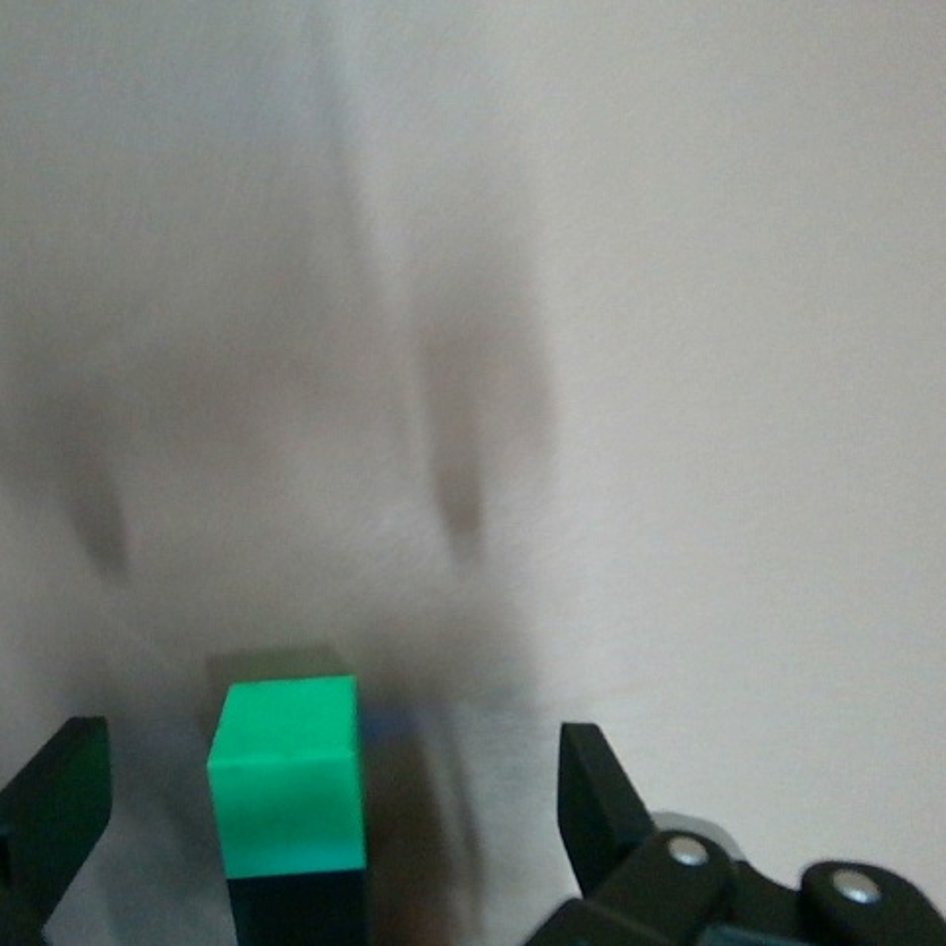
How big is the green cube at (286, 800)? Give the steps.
Real size: about 4.4 cm
Edges: (278, 680), (292, 874)
Size in pixels = sqrt((292 - 278)^2 + (874 - 680)^2) = 195 px
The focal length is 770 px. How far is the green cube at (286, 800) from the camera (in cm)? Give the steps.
Distance from the camera = focal length * real size / size in pixels = 770 * 4.4 / 195 = 17.4 cm
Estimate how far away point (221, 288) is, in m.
0.17
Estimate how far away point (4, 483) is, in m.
0.18
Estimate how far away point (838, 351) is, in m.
0.18
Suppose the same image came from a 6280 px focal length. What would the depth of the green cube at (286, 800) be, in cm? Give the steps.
Distance from the camera = focal length * real size / size in pixels = 6280 * 4.4 / 195 = 141.7 cm
